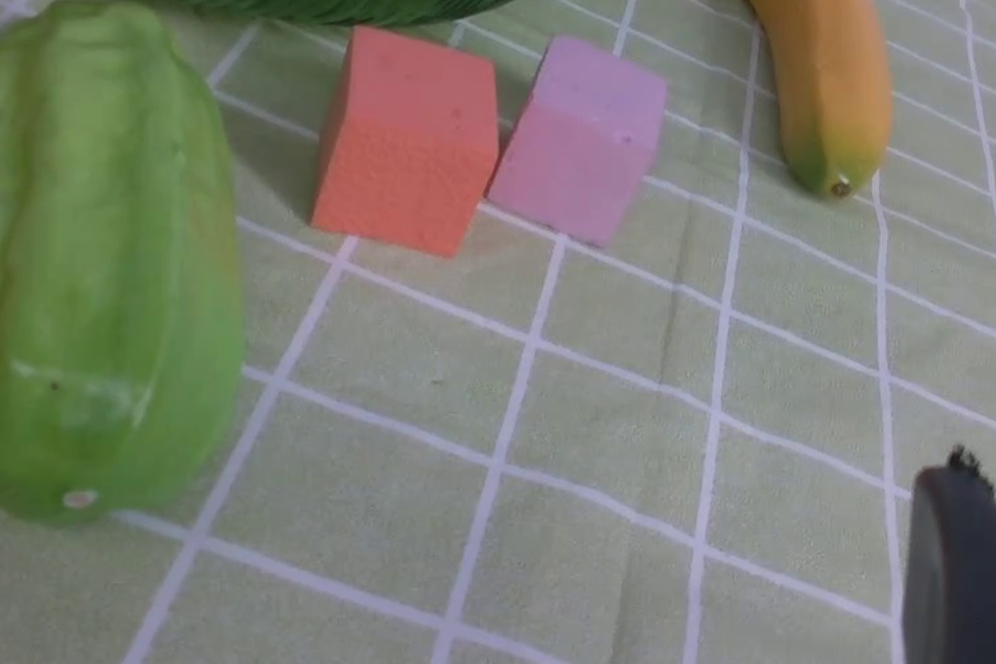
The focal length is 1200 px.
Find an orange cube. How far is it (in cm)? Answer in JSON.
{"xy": [411, 120], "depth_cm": 26.7}
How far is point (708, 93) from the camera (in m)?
0.394
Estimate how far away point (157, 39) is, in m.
0.241
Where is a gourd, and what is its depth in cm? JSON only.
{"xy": [86, 352], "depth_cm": 18.7}
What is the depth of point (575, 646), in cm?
23.0
